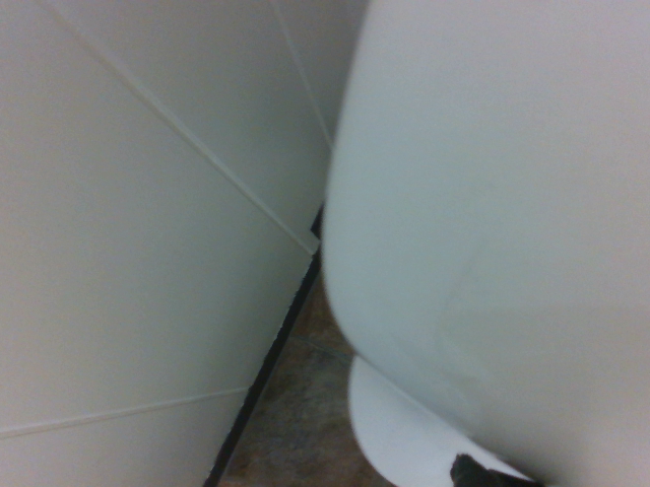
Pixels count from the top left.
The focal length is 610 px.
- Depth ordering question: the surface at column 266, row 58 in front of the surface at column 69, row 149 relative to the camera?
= No
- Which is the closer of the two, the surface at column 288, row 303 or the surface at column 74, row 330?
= surface at column 74, row 330
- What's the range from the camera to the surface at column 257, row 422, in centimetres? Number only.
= 73.3
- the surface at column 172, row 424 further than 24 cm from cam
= Yes
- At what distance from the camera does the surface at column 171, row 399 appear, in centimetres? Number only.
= 47.2
